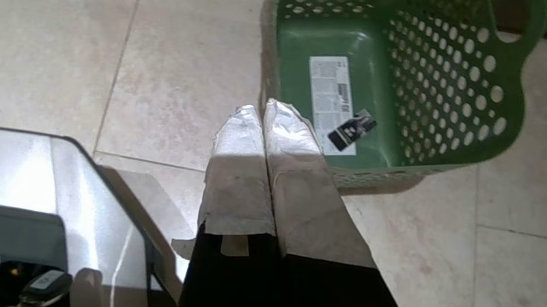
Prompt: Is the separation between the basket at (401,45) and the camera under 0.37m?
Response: no

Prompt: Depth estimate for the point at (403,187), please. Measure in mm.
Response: 801mm

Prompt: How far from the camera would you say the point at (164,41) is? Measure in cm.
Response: 82.2cm

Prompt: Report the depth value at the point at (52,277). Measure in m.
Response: 0.459m

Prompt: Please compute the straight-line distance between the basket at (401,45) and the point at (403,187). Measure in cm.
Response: 25.1cm

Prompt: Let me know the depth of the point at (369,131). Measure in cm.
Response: 81.8cm

